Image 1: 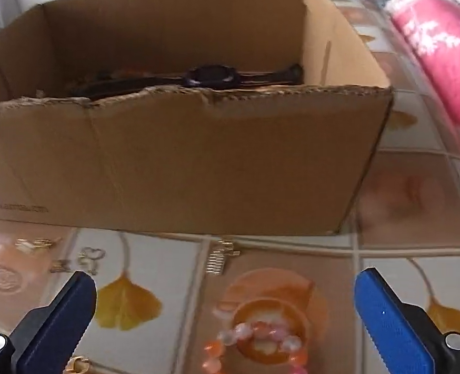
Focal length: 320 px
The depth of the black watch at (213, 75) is 314 mm.
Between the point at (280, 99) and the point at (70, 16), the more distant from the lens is the point at (70, 16).
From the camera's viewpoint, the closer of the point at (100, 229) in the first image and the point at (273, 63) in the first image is the point at (100, 229) in the first image.
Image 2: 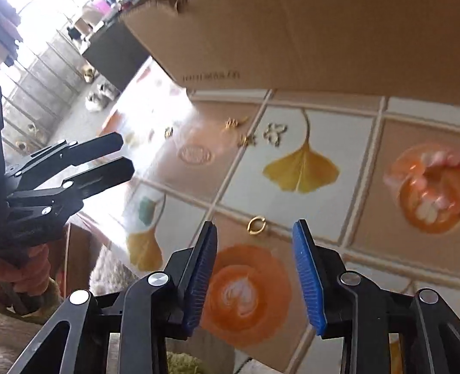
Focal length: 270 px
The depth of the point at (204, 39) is 185 mm.
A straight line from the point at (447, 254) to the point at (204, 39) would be 221 mm long.
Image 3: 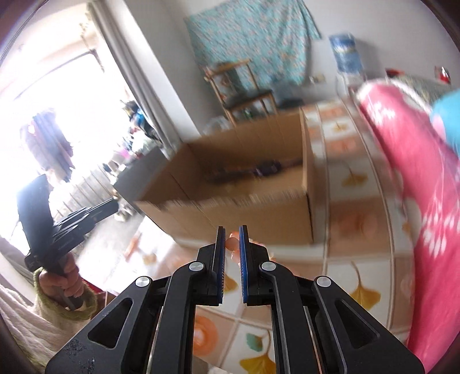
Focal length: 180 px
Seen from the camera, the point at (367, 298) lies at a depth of 134 mm.
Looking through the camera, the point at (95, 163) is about 1846 mm away.
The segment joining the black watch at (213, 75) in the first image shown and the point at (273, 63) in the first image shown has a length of 75 mm.
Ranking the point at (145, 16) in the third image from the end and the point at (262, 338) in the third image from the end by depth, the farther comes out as the point at (145, 16) in the third image from the end.
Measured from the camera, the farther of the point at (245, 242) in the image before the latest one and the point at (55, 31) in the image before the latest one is the point at (55, 31) in the image before the latest one.
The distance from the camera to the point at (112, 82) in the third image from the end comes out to 324 mm.
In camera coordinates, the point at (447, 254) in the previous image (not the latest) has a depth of 102 mm.
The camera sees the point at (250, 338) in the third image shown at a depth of 166 mm.
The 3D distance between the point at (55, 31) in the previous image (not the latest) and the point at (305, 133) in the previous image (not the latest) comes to 2538 mm.
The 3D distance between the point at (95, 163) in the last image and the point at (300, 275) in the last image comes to 2630 mm.
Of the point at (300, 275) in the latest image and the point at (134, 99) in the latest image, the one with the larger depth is the point at (134, 99) in the latest image.
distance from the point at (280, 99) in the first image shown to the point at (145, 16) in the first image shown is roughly 269 mm
